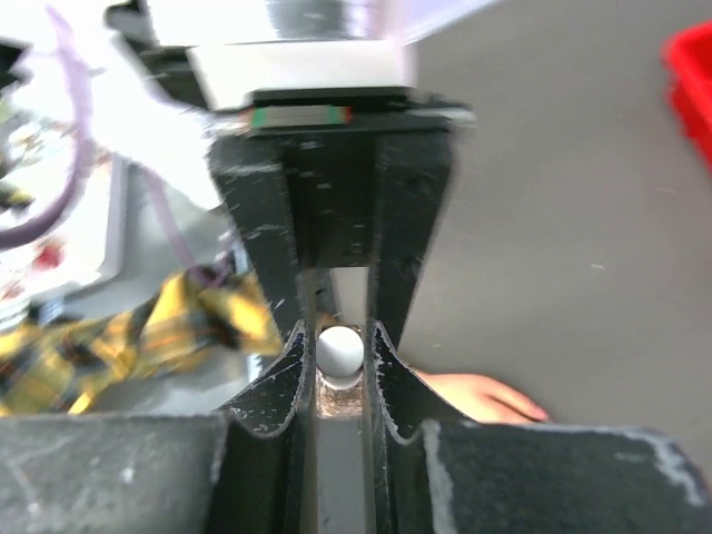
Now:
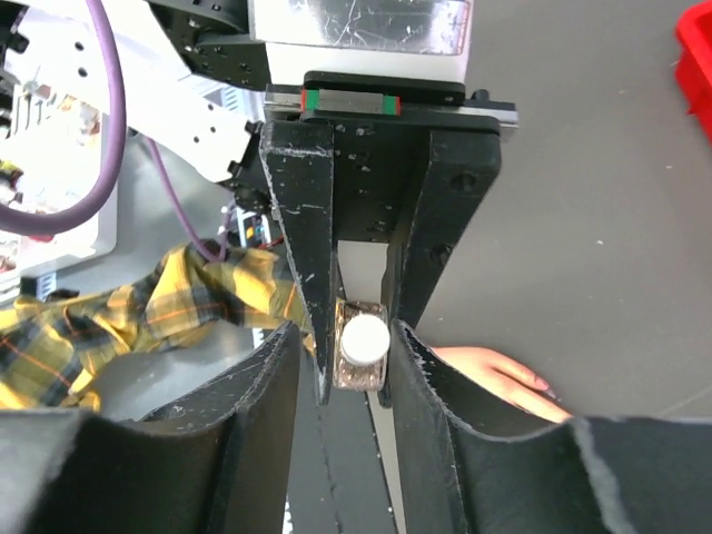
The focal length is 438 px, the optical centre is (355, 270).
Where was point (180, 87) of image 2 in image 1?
[176, 117]
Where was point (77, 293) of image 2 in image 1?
[80, 318]
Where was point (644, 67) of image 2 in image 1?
[638, 92]
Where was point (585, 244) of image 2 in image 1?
[583, 268]
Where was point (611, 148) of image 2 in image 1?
[607, 172]
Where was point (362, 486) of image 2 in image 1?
[356, 519]
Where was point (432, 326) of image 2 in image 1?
[428, 353]
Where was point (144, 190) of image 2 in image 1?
[147, 219]
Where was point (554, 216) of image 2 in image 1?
[551, 240]
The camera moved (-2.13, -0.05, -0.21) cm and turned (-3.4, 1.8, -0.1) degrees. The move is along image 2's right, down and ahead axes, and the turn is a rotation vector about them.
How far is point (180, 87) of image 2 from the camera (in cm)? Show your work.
Same point in image 1: (176, 117)
Lens distortion: small
Corrected for the turn = (176, 117) rotated by (3.4, -1.8, 0.1) degrees = (156, 84)
Disparity in x = 156 - 180 = -24 px
Pixels from centre = 156 - 355 = -199 px
Depth = (focal length * move right - pixels from centre * move ahead) / disparity = (438 * (-2.13) - (-199) * (-0.21)) / (-24) = (-932.94 - 41.79) / (-24) = -974.73 / (-24) = 40.6 cm
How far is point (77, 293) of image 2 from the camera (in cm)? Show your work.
Same point in image 1: (80, 318)
Lens distortion: small
Corrected for the turn = (80, 318) rotated by (3.4, -1.8, 0.1) degrees = (62, 292)
Disparity in x = 62 - 77 = -15 px
Pixels from centre = 62 - 355 = -293 px
Depth = (focal length * move right - pixels from centre * move ahead) / disparity = (438 * (-2.13) - (-293) * (-0.21)) / (-15) = (-932.94 - 61.53) / (-15) = -994.47 / (-15) = 66.3 cm
